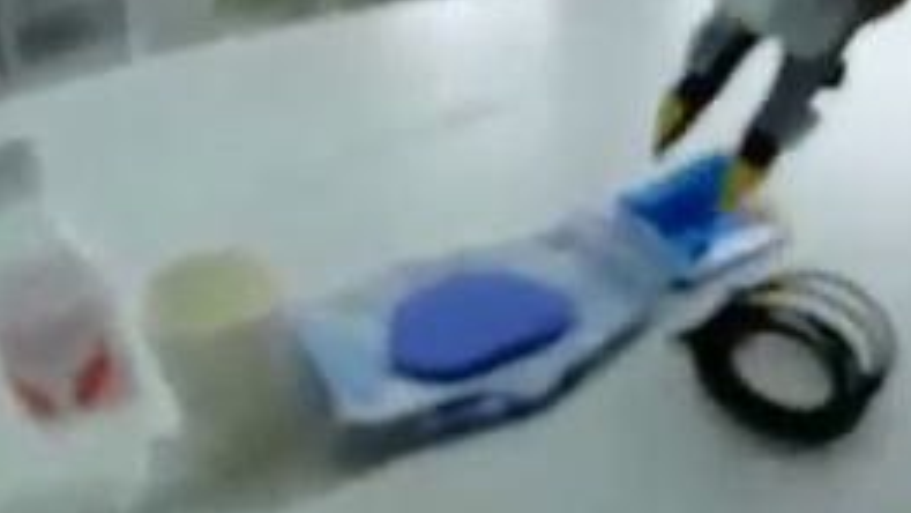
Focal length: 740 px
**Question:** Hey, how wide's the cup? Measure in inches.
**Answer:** 2.4in

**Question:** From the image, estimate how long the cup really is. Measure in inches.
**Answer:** 4.1in

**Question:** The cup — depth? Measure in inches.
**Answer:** 12.0in

